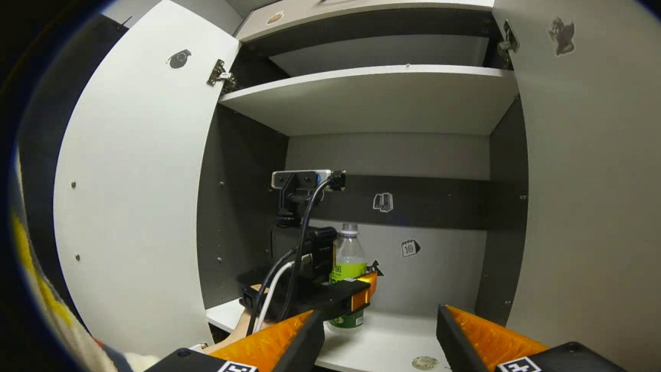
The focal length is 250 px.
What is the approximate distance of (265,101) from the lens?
15.70 inches

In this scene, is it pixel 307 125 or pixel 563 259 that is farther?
pixel 307 125

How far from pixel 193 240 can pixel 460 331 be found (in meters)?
0.405

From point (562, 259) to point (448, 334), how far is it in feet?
0.350

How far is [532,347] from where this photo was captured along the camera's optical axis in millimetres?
54

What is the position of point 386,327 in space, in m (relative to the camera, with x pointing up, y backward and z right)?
(-0.297, -0.375, 0.093)

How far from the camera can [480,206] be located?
1.367ft

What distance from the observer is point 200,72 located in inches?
13.25

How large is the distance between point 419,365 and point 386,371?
2.02 inches

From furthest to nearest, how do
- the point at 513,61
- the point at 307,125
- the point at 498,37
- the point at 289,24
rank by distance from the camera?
the point at 307,125, the point at 289,24, the point at 498,37, the point at 513,61

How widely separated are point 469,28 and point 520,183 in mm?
316

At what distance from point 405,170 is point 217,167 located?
1.216 feet

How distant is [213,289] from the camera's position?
39.6cm

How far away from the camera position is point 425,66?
0.259m

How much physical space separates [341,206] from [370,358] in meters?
0.355

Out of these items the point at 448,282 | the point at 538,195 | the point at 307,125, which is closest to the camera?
the point at 538,195

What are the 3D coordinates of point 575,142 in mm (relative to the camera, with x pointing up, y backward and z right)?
(39, -101, 162)

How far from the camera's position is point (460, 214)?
432 mm

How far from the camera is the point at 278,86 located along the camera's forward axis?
0.343m

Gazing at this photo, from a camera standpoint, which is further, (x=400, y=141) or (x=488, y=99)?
(x=400, y=141)

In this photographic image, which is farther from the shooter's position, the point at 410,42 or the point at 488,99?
the point at 410,42

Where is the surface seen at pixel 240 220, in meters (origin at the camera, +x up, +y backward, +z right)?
(-0.075, -0.478, -0.189)

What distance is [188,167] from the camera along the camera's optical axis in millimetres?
354
